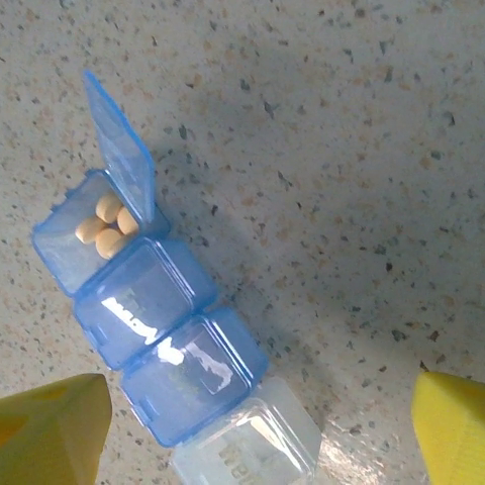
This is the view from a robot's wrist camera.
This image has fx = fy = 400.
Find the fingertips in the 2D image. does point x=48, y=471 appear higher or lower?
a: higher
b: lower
b
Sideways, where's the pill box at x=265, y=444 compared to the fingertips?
right by 0.2 centimeters
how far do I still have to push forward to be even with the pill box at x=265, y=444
1.2 centimeters
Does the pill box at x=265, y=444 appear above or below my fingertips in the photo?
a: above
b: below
b
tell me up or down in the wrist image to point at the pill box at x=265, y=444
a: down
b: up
a
